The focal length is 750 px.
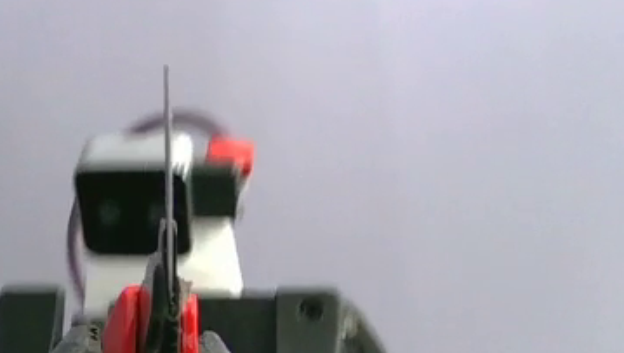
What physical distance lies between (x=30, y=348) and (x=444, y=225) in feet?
1.899

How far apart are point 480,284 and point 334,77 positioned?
0.809ft

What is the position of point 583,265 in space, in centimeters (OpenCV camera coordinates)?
(25.7, 8.8, 78.6)

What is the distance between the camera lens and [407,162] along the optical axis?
755 millimetres

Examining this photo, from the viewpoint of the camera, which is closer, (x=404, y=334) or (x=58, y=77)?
(x=58, y=77)

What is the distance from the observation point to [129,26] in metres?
0.710

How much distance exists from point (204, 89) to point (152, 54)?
59 millimetres

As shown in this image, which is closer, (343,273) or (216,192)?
(216,192)

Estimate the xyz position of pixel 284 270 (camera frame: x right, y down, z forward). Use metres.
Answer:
(-0.028, 0.092, 0.742)

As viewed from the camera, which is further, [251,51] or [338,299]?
[251,51]

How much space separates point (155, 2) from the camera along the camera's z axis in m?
0.713

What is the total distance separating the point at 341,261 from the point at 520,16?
0.278m

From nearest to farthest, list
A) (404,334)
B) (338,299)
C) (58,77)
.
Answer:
(338,299), (58,77), (404,334)

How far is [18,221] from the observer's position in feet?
2.303

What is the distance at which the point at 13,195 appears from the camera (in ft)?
2.297

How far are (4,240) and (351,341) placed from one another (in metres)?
0.493

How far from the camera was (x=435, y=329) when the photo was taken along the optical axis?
768 mm

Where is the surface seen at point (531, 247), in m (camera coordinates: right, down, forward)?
(0.206, 0.071, 0.777)

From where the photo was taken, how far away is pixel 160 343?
0.339 ft

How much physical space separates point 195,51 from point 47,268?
0.837ft

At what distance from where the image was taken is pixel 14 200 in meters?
0.701

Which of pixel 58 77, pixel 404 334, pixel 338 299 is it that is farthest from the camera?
pixel 404 334

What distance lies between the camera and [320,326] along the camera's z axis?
0.792ft
